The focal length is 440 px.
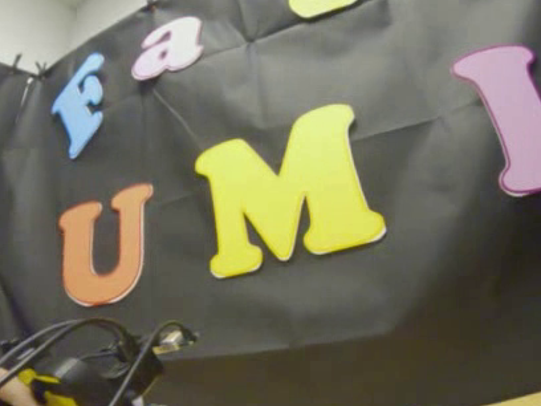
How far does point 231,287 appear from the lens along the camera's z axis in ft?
2.703

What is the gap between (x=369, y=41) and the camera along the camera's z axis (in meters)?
0.854

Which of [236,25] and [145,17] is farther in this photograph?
[145,17]

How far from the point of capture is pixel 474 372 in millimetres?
572

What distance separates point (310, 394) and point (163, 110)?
2.815 feet

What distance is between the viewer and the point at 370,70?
0.826 metres

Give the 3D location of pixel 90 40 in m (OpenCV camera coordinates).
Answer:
(-0.694, -0.719, 1.424)

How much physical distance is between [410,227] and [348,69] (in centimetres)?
41.4

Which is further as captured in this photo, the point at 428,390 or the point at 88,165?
the point at 88,165

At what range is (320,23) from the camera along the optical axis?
939mm

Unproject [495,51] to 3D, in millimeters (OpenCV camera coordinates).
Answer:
(402, -324, 653)

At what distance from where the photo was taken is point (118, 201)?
1.071 meters

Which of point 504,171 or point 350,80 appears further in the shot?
point 350,80

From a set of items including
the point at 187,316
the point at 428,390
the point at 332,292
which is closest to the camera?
the point at 428,390

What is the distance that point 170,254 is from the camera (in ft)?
3.052

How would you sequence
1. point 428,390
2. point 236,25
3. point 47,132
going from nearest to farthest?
point 428,390 → point 236,25 → point 47,132

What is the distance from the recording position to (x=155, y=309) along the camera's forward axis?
0.887 metres

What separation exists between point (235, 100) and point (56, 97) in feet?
2.823

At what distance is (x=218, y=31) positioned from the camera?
3.604 feet

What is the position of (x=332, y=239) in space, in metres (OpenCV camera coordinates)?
(0.110, 0.073, 0.753)

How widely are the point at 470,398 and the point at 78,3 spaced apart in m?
3.261

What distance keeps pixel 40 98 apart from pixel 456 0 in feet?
4.854

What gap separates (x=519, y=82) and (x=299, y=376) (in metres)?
0.701
